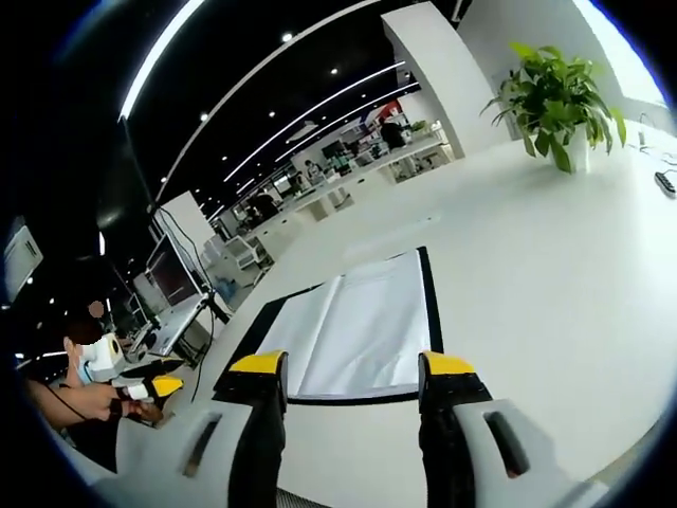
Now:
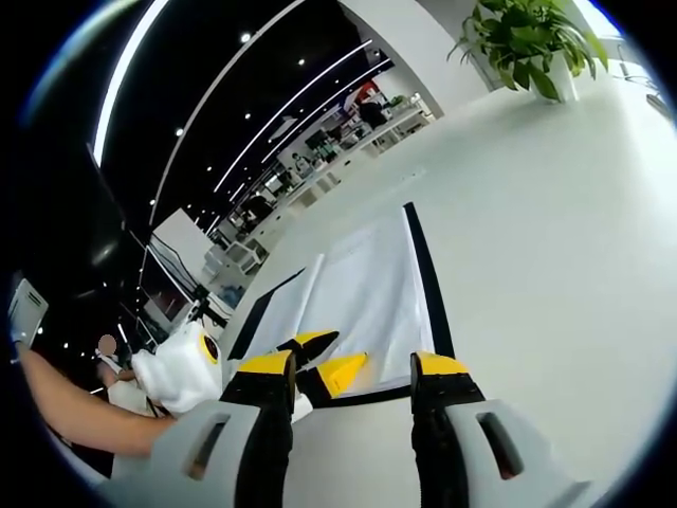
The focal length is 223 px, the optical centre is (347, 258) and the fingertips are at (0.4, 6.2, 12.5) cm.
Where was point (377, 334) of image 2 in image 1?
[387, 352]
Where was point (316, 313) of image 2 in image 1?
[333, 332]
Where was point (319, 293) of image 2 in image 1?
[335, 315]
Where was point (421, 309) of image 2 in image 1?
[424, 338]
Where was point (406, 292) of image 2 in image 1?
[414, 324]
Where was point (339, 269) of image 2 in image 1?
[353, 295]
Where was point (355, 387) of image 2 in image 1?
[369, 391]
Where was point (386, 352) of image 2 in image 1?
[396, 365]
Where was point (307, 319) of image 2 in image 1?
[324, 335]
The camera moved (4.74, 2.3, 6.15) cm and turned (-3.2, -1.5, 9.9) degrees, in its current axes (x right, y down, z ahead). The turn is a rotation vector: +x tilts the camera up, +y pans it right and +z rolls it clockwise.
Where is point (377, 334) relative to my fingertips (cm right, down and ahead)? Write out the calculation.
Match in image 1: (387, 352)
Lens distortion: too large to triangulate
Estimated depth: about 19.7 cm
Right of the camera: about 2.7 cm
Down from the camera: about 7.1 cm
Offset = (right, down, depth) - fingertips = (2.7, 7.1, 19.7) - (0.4, 6.2, 12.5) = (2.3, 0.9, 7.2) cm
Between the fingers? no
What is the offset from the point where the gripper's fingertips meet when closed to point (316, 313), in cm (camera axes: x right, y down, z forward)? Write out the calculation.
Match in image 1: (333, 332)
Lens distortion: small
With the camera's turn undone = (333, 332) rotated by (3.2, 1.5, -9.9) degrees = (351, 319)
Disparity in x = 351 - 316 = 35 px
Pixels from centre = 351 - 347 = 4 px
Depth = (focal length * move right - pixels from centre * move ahead) / disparity = (223 * 4.74 - 4 * 6.15) / 35 = (1057.02 - 24.6) / 35 = 1032.42 / 35 = 29.5 cm
Right of the camera: about -4.2 cm
Down from the camera: about 7.4 cm
Offset = (right, down, depth) - fingertips = (-4.2, 7.4, 29.5) - (0.4, 6.2, 12.5) = (-4.6, 1.2, 17.0) cm
Between the fingers? no
